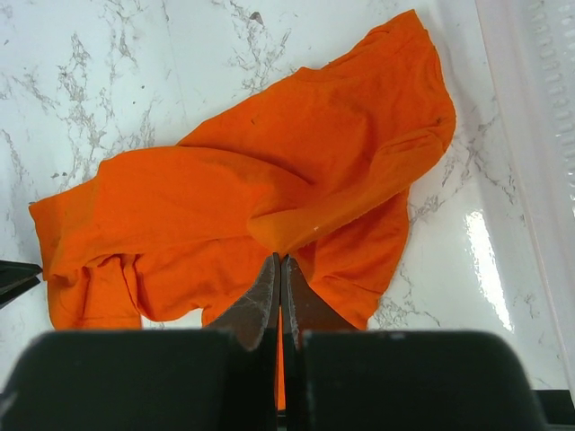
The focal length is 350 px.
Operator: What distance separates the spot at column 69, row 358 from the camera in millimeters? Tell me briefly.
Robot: Estimated at 32 mm.
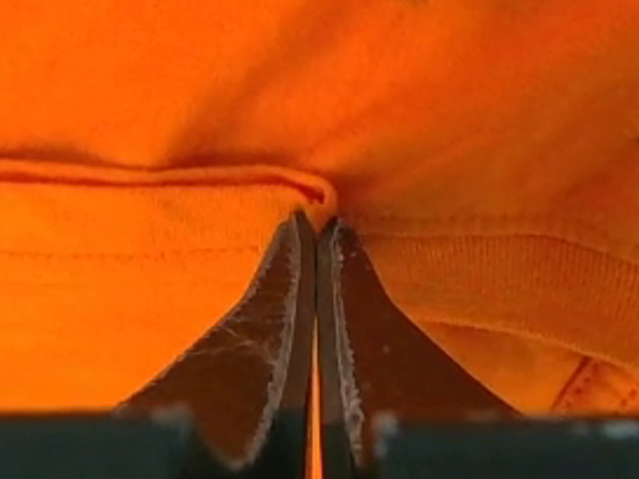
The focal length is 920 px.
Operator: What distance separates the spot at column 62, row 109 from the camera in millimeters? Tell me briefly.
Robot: Estimated at 154 mm.
